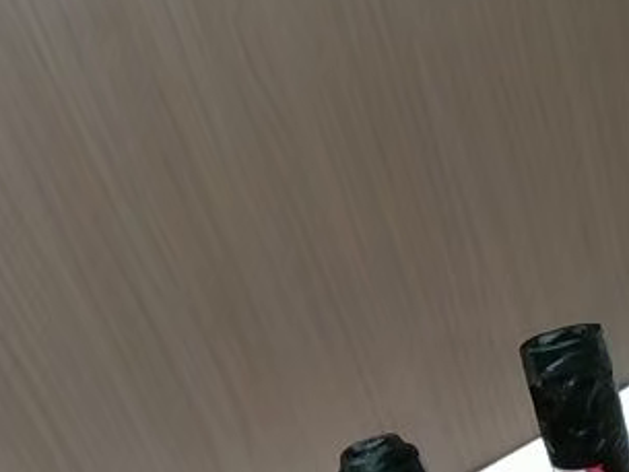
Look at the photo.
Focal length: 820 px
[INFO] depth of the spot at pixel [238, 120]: 0.541 m
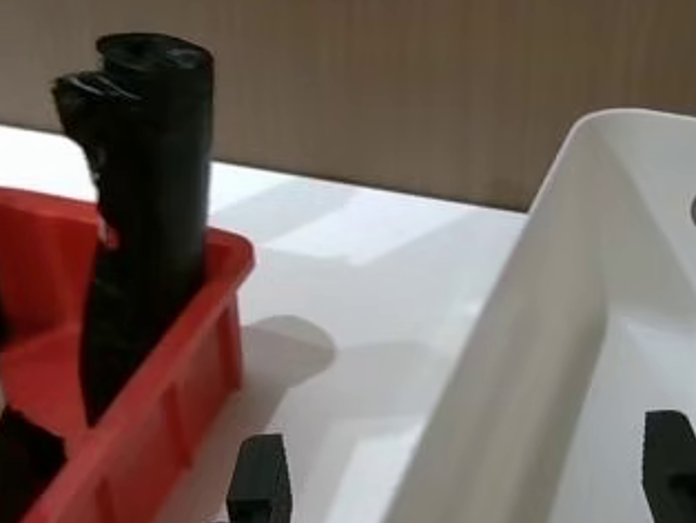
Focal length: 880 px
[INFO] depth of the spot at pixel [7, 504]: 0.295 m
